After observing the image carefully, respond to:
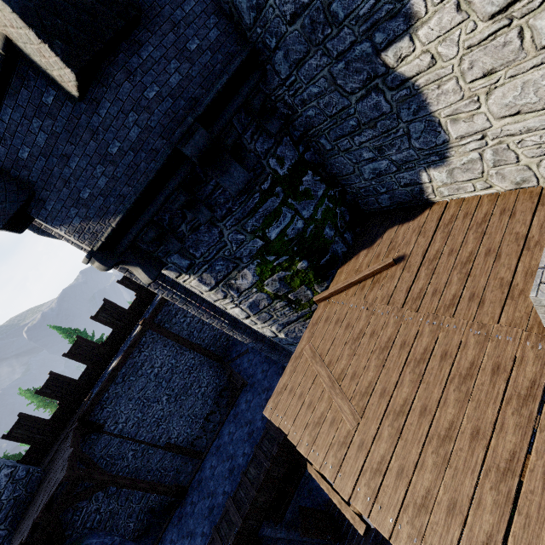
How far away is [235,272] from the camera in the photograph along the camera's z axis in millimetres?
6730

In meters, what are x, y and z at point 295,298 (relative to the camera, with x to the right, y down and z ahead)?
(0.61, 0.70, 7.35)

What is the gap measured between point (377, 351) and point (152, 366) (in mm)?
12873

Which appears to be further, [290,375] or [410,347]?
[290,375]

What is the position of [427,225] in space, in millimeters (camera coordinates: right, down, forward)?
(3177, -966, 5570)

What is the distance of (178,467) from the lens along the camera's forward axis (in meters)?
15.2

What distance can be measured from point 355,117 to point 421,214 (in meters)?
2.47

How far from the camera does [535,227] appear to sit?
410cm

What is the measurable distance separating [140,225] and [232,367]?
37.3 ft

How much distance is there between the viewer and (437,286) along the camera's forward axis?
4.69 m

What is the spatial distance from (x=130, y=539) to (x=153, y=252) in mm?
14190

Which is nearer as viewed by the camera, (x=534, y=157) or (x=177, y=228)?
(x=534, y=157)

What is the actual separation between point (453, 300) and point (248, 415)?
10.4 meters

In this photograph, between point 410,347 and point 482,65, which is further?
point 410,347

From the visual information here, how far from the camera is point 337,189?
675 centimetres

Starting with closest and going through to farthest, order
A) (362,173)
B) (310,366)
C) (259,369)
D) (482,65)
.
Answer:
1. (482,65)
2. (310,366)
3. (362,173)
4. (259,369)

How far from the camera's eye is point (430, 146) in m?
4.76

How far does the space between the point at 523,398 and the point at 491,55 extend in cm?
412

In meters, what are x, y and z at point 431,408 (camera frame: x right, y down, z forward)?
(2.19, 1.87, 3.76)

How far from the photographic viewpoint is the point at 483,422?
3293 mm

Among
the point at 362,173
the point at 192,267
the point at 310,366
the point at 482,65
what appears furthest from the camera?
the point at 192,267

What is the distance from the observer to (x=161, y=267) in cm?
643

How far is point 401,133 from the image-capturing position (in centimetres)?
481
